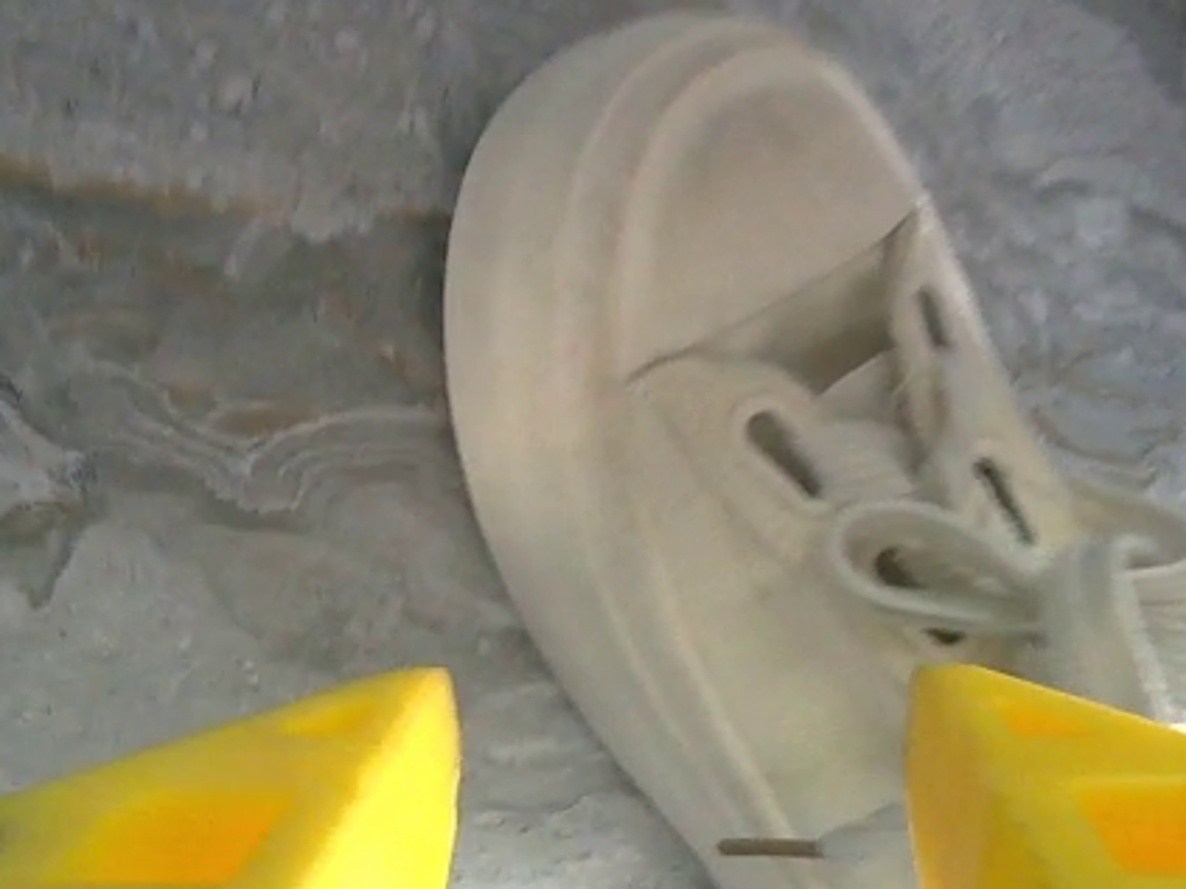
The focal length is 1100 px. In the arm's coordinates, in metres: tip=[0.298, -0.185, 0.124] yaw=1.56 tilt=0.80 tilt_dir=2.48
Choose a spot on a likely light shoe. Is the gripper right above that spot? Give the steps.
Likely light shoe: at (766, 486)
Where the gripper would land: (335, 607)
Error right in the picture ≈ 0.056 m
Error up in the picture ≈ 0.021 m
Picture right, in the arm's axes = (cos(yaw), sin(yaw)) = (cos(1.56), sin(1.56)) = (0.011, 1.000)
Picture up, in the arm's axes = (-sin(yaw), cos(yaw)) = (-1.000, 0.011)
Move = error right * picture right + error up * picture up = 0.056 * (0.011, 1.000) + 0.021 * (-1.000, 0.011) = (-0.020, 0.056) m
Target = tip + move = (0.298, -0.185) + (-0.020, 0.056) = (0.278, -0.129) m
Distance to move = sqrt((-0.020)^2 + 0.056^2) = 0.059 m
Lined up (within 0.02 m)? 0.059 >= 0.02, so no
